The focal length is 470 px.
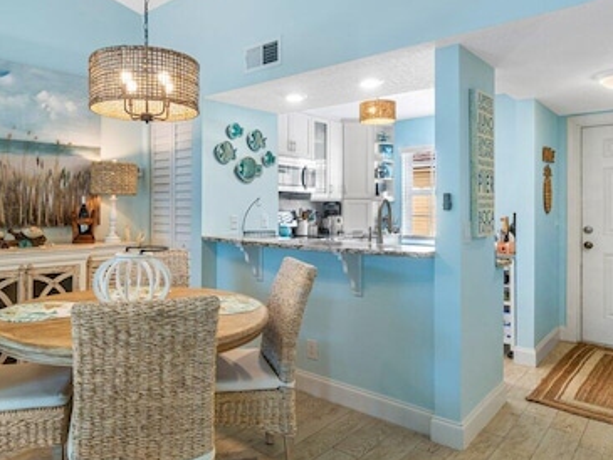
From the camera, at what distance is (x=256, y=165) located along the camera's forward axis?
164 inches

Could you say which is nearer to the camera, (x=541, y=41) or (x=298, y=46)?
(x=541, y=41)

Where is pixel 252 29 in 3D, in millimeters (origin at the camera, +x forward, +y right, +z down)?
(3322, -401, -1459)

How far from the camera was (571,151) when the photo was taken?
4673 mm

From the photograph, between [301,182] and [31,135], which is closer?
[31,135]

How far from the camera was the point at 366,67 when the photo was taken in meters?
3.00

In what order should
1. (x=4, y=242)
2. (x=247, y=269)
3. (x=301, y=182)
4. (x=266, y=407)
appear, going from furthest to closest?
1. (x=301, y=182)
2. (x=247, y=269)
3. (x=4, y=242)
4. (x=266, y=407)

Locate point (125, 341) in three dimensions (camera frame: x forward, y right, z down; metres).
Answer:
(1.36, -0.54, 0.33)

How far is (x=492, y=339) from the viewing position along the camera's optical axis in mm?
3177

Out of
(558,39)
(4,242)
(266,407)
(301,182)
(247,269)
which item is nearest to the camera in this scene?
(266,407)

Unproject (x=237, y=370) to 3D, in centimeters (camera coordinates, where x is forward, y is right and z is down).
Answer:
(223, -34, 66)

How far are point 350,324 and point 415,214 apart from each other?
3.34 m

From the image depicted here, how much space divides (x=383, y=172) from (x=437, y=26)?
363 centimetres

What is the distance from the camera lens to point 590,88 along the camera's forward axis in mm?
3621

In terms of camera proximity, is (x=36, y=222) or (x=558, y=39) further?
(x=36, y=222)

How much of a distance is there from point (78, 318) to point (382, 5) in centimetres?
235

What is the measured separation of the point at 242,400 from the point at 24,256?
6.25 feet

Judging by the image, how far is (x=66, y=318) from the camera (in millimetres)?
2024

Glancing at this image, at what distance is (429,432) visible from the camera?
9.27ft

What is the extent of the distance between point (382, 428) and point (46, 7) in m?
3.84

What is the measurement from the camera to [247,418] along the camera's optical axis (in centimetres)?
213

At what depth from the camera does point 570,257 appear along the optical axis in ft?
15.6

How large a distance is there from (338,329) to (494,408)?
3.44 feet
